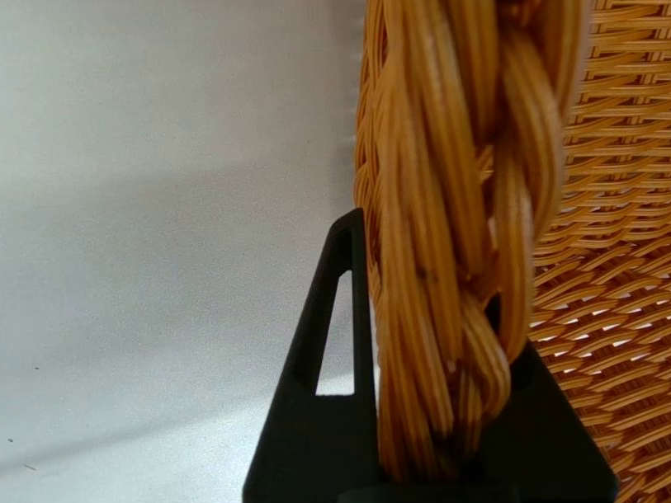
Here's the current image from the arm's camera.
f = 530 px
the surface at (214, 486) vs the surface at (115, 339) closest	the surface at (115, 339)
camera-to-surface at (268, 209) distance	6 inches
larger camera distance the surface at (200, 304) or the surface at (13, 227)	the surface at (200, 304)
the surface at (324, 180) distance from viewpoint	6 inches
